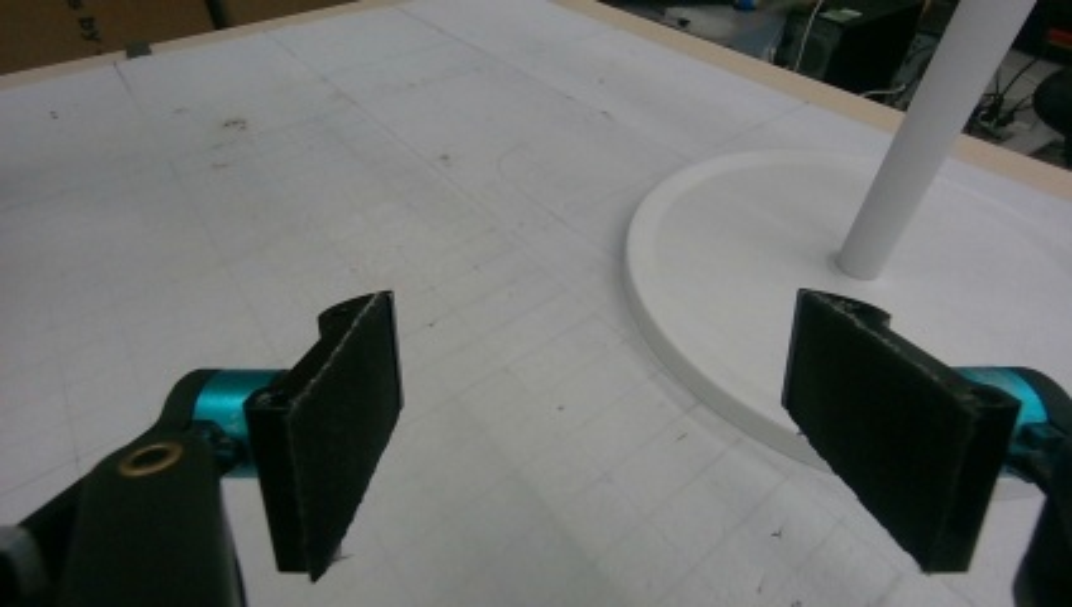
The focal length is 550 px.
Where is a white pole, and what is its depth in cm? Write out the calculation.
Pixel: (944, 102)
Opposite edges: (906, 118), (953, 144)
Size in pixels = √((953 - 906)² + (144 - 118)²) = 54 px
Real size ≈ 1.8 cm
Distance from the camera = focal length · real size / size in pixels = 550 · 1.8 / 54 = 18.3 cm
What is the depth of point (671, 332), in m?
0.212
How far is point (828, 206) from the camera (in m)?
0.273
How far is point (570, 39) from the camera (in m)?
0.487
